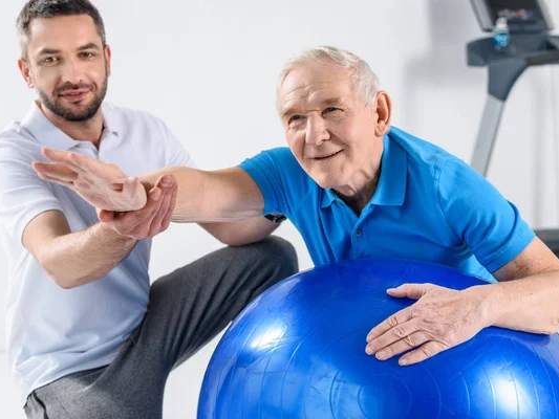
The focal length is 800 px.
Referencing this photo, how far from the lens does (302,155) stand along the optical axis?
172cm

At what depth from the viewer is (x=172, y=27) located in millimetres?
3516

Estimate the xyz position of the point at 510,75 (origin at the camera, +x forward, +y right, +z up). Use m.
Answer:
(3.74, 1.07, 0.62)

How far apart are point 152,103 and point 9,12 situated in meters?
0.69

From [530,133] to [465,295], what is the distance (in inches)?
135

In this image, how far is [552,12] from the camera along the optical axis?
15.2ft

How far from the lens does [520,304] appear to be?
4.95ft

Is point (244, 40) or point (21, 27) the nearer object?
point (21, 27)

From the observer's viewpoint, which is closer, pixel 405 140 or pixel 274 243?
pixel 405 140

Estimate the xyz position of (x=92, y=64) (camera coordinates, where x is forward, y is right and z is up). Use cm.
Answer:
(211, -49, 38)

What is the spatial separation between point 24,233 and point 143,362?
461 mm

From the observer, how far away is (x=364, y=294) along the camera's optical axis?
1.49 metres

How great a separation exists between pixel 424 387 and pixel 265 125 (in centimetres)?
256

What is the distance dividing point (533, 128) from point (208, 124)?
6.79 feet

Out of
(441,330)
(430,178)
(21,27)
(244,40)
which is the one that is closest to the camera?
(441,330)

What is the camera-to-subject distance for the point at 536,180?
15.5 ft

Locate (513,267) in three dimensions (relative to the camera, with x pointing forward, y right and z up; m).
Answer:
(1.68, 0.49, -0.12)

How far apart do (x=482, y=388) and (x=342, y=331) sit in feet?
0.84

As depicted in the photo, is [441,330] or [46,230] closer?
[441,330]

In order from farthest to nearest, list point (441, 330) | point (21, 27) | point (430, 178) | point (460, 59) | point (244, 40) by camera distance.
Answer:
point (460, 59) > point (244, 40) > point (21, 27) > point (430, 178) > point (441, 330)

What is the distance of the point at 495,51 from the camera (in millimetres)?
3828

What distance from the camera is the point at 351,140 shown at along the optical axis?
168cm

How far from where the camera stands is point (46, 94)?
208 centimetres
